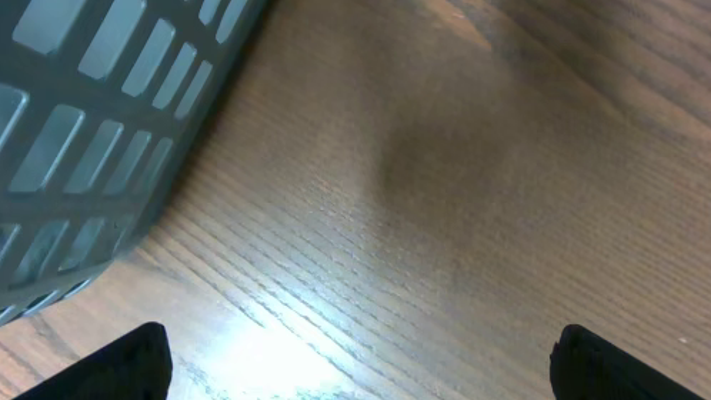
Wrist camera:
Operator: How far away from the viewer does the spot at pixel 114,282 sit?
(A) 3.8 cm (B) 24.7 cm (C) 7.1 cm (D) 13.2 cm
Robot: B
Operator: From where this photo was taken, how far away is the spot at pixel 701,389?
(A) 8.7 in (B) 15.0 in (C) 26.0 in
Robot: A
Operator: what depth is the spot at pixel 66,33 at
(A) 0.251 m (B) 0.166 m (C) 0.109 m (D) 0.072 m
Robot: C
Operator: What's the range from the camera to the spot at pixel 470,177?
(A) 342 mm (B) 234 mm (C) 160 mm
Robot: B
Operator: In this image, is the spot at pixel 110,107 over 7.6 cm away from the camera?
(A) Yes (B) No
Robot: A
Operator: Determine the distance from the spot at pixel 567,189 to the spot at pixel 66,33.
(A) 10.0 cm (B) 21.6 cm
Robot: B
